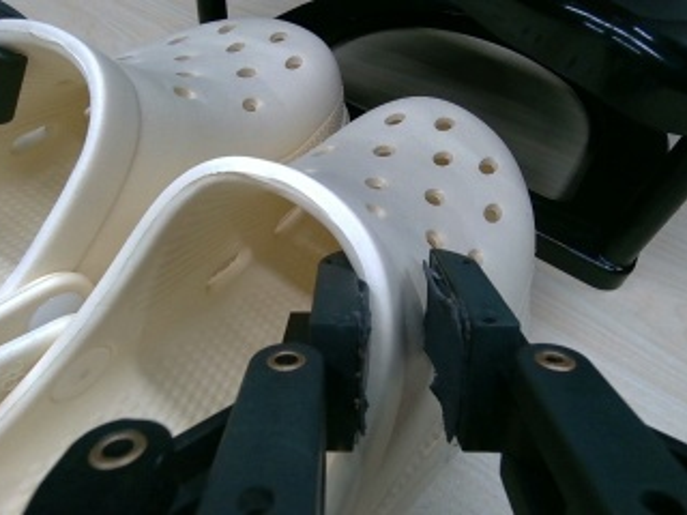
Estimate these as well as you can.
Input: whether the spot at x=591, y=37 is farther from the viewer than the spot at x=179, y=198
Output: Yes
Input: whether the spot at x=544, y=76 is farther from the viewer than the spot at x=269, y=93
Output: Yes
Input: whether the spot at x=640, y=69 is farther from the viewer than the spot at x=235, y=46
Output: No
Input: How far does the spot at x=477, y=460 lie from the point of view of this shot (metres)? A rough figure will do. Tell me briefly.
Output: 0.16 meters, roughly.
